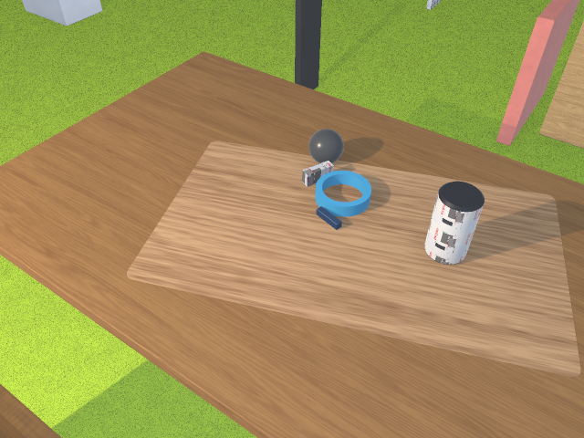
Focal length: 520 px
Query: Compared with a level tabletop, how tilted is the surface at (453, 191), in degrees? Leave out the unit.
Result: 0
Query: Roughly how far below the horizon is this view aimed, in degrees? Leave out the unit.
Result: 44
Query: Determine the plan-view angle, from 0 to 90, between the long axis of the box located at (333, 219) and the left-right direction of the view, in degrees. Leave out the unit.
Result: 49
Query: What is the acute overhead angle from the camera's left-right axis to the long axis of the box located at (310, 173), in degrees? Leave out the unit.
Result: 30
